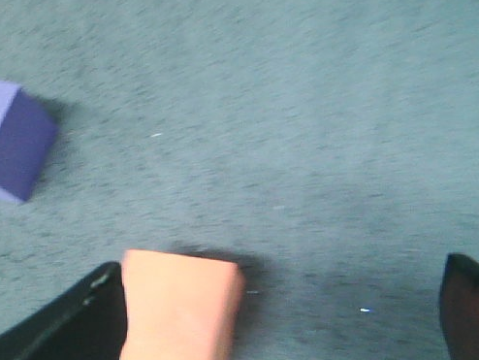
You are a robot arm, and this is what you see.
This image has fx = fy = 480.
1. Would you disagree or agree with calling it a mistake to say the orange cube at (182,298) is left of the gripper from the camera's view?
disagree
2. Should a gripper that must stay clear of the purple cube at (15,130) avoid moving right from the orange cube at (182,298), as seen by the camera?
no
